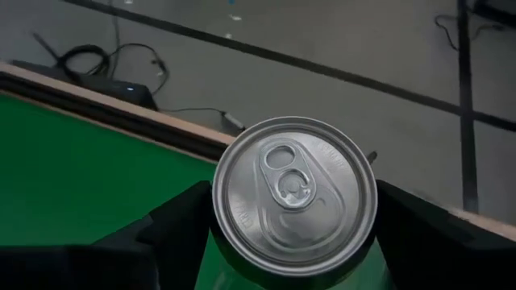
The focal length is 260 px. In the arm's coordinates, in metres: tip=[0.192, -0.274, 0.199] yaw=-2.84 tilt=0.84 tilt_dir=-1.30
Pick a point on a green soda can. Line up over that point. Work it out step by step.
Green soda can: pixel (294, 193)
Spot straight below the gripper: (285, 190)
Error right in the image ~ 0.000 m
Error up in the image ~ -0.009 m
Image right, in the arm's axes = (cos(yaw), sin(yaw)) = (cos(-2.84), sin(-2.84)) = (-0.955, -0.297)
Image up, in the arm's axes = (-sin(yaw), cos(yaw)) = (0.297, -0.955)
Move = error right * image right + error up * image up = 0.000 * (-0.955, -0.297) + (-0.009) * (0.297, -0.955) = (-0.003, 0.009) m
Target = tip + move = (0.192, -0.274) + (-0.003, 0.009) = (0.189, -0.265) m
Length of the move = sqrt((-0.003)**2 + 0.009**2) = 0.009 m
Lined up already (within 0.02 m)? 0.009 < 0.02, so yes
